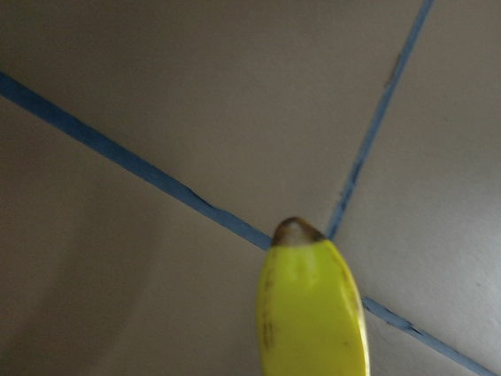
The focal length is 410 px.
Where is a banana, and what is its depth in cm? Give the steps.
Position in the image: (310, 314)
Opposite edges: (257, 327), (363, 315)
Apparent size = √((363 - 257)² + (327 - 315)²) = 107 px
Real size ≈ 3.6 cm
Distance from the camera = focal length · real size / apparent size = 410 · 3.6 / 107 = 13.8 cm
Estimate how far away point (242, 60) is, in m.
0.272
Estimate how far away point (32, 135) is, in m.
0.212
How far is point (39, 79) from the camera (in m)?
0.212
